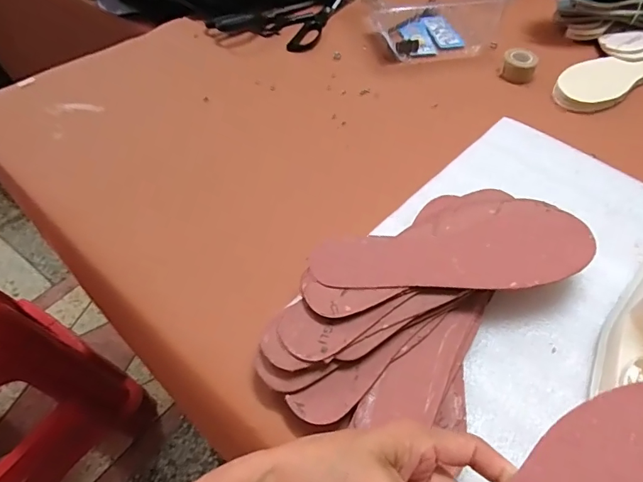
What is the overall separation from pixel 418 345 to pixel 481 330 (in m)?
0.061

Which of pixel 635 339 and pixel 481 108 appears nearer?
pixel 635 339

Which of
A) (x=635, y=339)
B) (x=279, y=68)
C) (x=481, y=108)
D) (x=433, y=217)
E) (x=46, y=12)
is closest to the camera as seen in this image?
(x=635, y=339)

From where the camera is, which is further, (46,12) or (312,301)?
(46,12)

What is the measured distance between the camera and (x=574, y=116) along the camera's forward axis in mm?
548

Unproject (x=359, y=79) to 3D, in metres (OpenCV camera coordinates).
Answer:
(0.054, -0.218, 0.610)

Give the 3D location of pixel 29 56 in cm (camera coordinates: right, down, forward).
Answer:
(-75.6, -48.5, 127.9)

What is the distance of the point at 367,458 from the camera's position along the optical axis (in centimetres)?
24.1

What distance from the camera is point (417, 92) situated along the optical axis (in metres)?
0.587

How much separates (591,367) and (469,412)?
109mm

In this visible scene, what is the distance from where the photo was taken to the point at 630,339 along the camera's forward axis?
317mm

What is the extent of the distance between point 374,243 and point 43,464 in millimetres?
888

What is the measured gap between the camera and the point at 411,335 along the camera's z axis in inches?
13.76

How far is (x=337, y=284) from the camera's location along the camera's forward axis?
354 millimetres

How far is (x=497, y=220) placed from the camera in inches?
15.32

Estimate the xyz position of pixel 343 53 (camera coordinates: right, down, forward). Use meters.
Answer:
(0.034, -0.268, 0.650)

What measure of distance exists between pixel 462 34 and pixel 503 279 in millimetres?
479

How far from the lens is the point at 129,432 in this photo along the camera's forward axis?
112.4 centimetres

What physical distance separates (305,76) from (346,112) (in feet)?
0.319

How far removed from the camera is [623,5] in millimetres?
613

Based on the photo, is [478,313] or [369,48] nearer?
[478,313]

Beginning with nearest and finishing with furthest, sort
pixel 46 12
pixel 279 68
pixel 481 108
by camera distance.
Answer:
pixel 481 108 < pixel 279 68 < pixel 46 12

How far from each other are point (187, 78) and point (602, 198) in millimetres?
528
